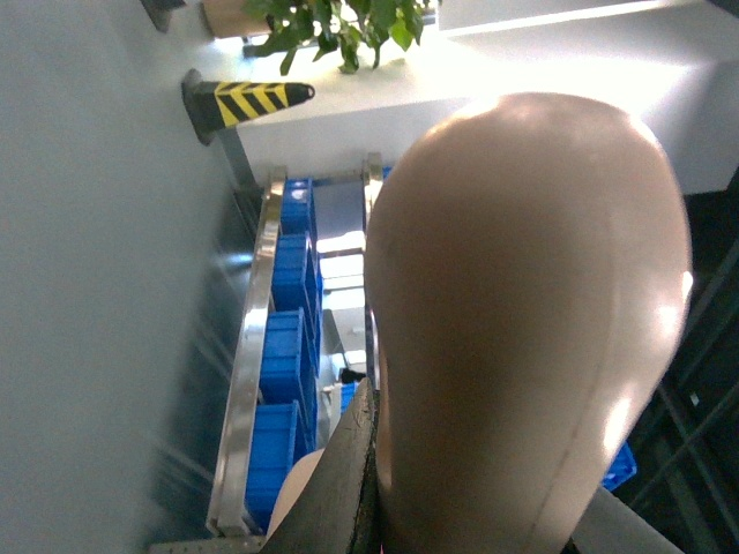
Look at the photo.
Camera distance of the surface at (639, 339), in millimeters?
Around 61 mm.
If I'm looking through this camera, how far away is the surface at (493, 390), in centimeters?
Around 6.3 cm.
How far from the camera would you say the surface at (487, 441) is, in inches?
Around 2.6 in.
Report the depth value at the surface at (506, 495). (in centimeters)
Around 6.9 cm.
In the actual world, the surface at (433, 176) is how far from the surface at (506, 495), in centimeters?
Around 4.8 cm.
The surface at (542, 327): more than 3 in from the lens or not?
No.
